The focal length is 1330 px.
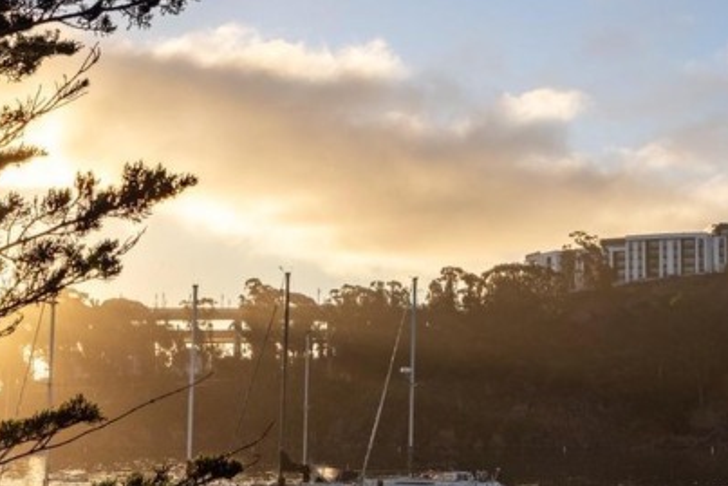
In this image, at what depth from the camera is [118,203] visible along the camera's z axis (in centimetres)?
1175

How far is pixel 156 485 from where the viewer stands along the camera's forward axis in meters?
11.0

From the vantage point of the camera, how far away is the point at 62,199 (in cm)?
1169

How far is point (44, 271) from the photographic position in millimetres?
11791

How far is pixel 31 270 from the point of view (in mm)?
11730

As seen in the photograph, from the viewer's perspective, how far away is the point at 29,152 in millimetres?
12187

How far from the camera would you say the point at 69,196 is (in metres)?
11.7
